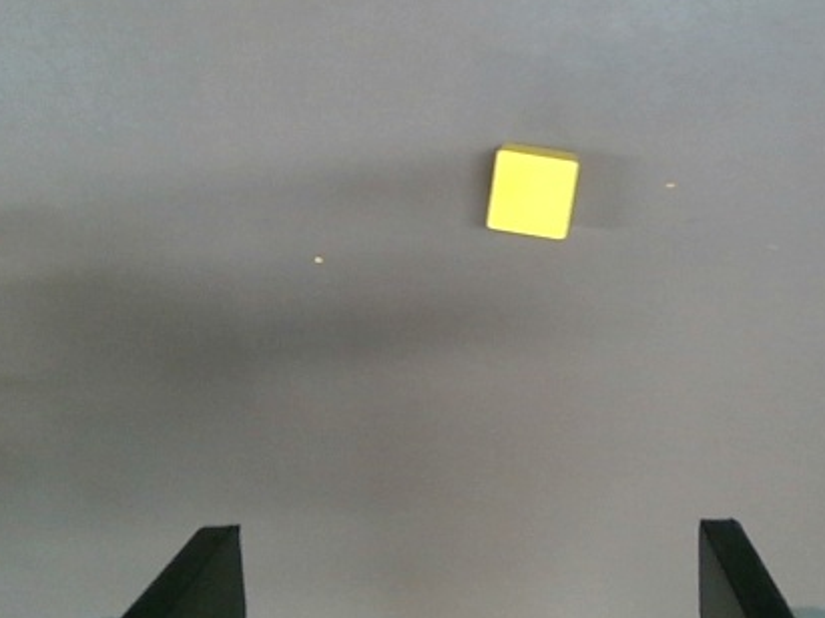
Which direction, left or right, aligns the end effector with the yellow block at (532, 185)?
right
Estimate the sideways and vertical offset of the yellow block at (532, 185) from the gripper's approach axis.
20 mm right, 65 mm up
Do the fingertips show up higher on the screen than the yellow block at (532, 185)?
no
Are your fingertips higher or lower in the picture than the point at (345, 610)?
higher
